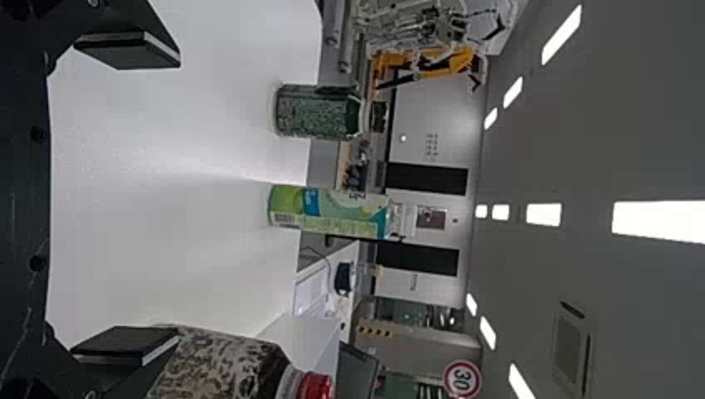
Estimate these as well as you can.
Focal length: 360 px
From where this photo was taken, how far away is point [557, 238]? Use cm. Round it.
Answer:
437 cm, roughly.
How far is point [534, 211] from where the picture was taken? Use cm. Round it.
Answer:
It's roughly 537 cm from the lens.
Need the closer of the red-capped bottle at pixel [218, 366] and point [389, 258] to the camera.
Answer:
The red-capped bottle at pixel [218, 366] is nearer the lens.
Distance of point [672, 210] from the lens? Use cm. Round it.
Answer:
About 240 cm from the camera.
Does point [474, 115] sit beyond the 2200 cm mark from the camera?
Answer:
nope
